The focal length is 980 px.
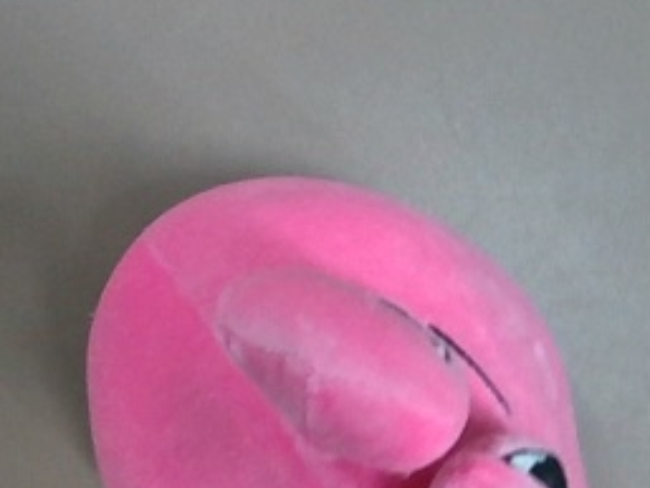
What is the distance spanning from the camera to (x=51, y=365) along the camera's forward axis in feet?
1.251

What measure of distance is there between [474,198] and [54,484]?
20.0 cm

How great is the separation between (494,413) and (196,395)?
3.03 inches

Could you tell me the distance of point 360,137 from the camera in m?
0.378

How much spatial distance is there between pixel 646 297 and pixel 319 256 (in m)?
0.165

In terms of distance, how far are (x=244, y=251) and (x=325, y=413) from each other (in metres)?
0.087

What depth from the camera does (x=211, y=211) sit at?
30.1cm

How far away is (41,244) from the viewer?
38.1 cm

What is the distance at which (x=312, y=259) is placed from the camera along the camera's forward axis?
0.879 ft

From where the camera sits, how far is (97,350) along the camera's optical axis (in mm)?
297

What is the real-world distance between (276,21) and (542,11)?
0.098 metres

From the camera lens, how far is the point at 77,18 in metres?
0.379

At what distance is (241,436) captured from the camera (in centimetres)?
24.2

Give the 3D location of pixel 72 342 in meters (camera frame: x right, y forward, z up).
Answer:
(-0.100, 0.381, -0.039)

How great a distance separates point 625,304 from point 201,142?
17.3 cm

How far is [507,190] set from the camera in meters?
0.378

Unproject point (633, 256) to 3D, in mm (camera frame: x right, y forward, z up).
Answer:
(116, 377, -6)

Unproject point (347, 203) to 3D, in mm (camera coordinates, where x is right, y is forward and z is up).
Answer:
(6, 295, 11)
